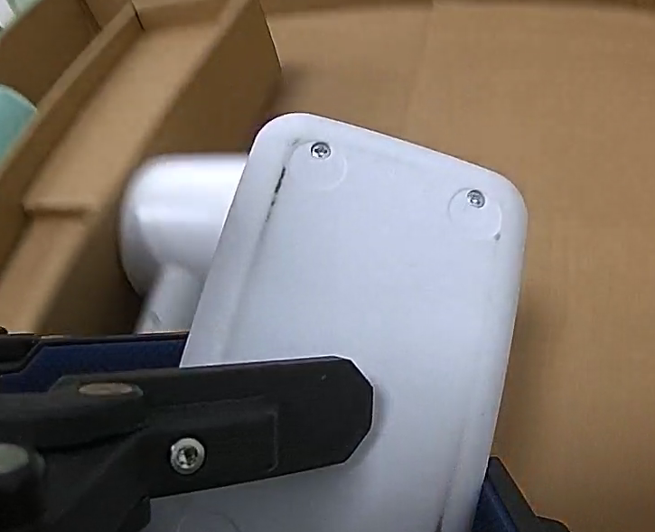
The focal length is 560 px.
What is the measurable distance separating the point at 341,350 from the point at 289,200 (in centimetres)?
3.5

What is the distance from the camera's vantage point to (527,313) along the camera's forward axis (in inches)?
7.78

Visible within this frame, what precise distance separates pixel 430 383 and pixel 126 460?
0.064 m

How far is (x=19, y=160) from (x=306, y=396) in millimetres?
218

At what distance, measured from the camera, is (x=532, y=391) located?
0.180 meters

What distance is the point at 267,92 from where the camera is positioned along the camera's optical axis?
1.009 feet

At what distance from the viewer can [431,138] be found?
0.857 feet

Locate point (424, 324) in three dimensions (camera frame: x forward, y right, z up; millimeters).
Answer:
(112, 20, -12)

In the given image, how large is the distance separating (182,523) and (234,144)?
216 millimetres

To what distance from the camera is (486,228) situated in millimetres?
120

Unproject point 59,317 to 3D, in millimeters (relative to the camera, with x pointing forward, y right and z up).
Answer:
(179, -94, -17)

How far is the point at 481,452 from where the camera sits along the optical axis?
0.104 metres

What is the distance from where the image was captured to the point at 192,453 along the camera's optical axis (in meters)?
0.072

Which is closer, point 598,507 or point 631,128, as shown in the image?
point 598,507

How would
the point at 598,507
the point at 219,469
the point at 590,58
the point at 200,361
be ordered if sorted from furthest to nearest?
the point at 590,58 > the point at 598,507 > the point at 200,361 > the point at 219,469

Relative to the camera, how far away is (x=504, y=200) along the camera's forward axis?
0.401 feet

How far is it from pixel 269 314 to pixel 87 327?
0.113m

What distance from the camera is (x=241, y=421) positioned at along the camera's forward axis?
0.077 metres

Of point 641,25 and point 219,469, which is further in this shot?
point 641,25

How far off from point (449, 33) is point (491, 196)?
0.228 m

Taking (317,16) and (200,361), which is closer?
(200,361)

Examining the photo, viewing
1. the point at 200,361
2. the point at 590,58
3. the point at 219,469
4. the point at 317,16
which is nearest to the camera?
the point at 219,469

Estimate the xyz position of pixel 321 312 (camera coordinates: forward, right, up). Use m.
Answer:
(0.112, -0.001, -0.009)
